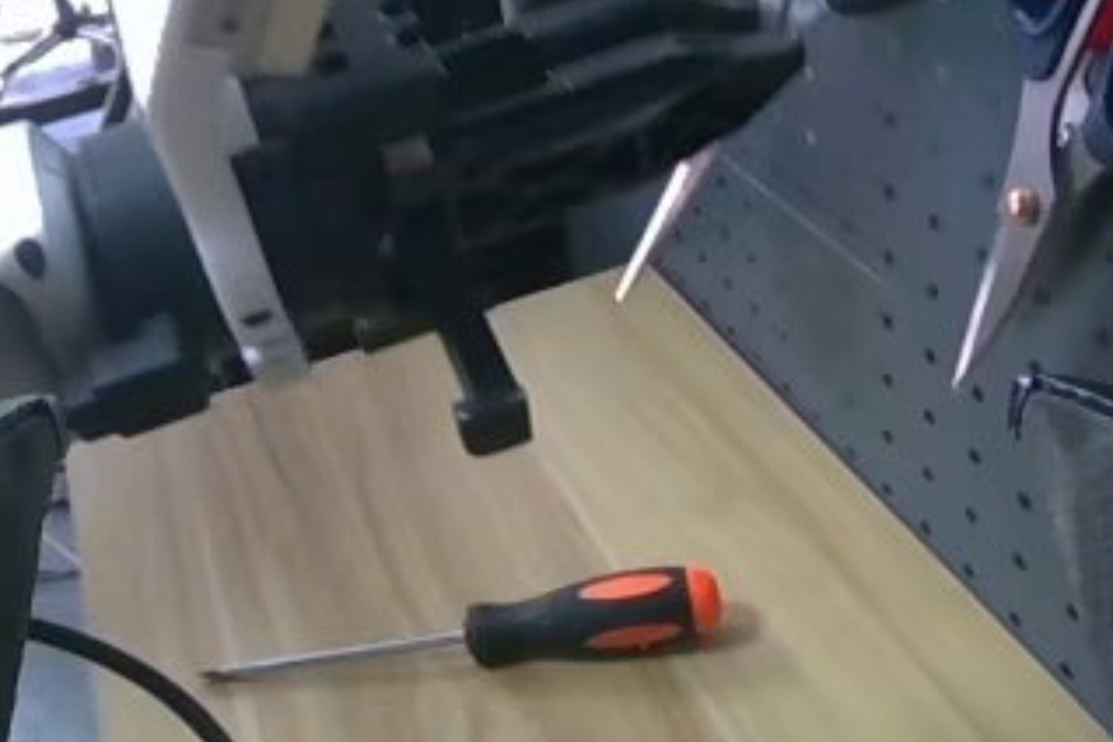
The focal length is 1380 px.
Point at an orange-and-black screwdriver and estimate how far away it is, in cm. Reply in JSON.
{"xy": [631, 614], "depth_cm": 44.6}
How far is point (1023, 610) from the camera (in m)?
0.42
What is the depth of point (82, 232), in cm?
24.0
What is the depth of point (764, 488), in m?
0.51
